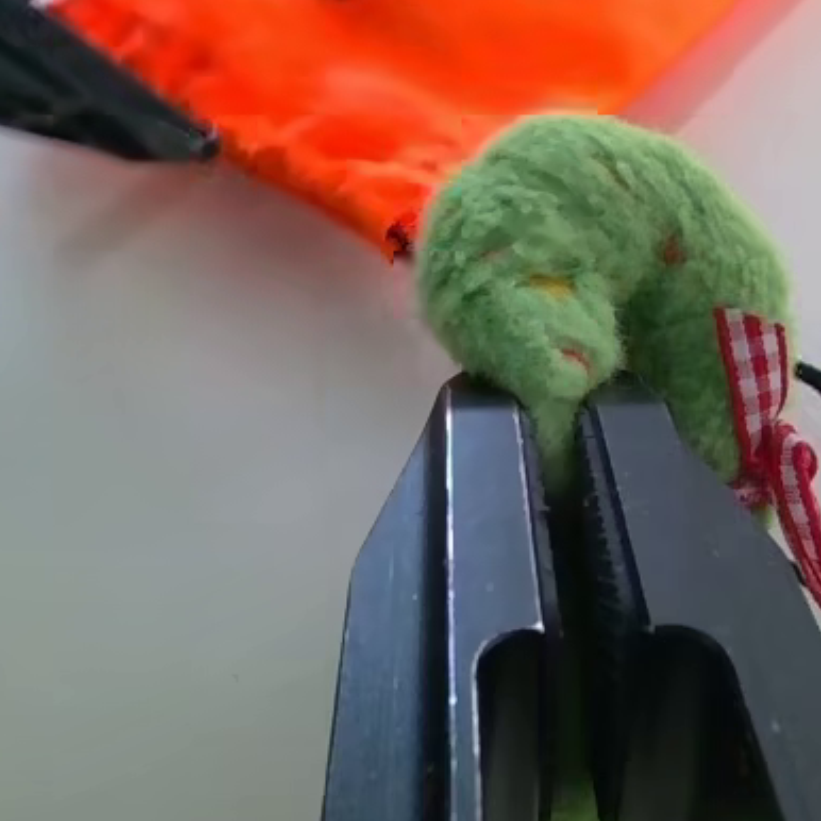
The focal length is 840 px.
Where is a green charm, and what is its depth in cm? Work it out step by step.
Pixel: (602, 277)
Edges: (493, 141), (741, 474)
Apparent size = sqrt((741 - 493)^2 + (474 - 141)^2) = 415 px
Actual size: about 4.6 cm
Depth = focal length * actual size / apparent size = 840 * 4.6 / 415 = 9.3 cm
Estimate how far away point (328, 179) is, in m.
0.160
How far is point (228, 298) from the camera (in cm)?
17.6
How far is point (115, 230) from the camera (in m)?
0.196
